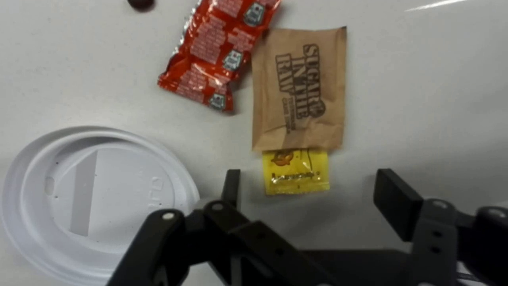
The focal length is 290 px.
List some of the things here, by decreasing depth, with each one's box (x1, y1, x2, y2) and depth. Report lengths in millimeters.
yellow condiment packet: [262, 149, 330, 195]; 160 mm
white plastic cup lid: [1, 127, 199, 286]; 156 mm
brown sugar packet: [252, 27, 347, 151]; 145 mm
red snack wrapper: [158, 0, 281, 111]; 135 mm

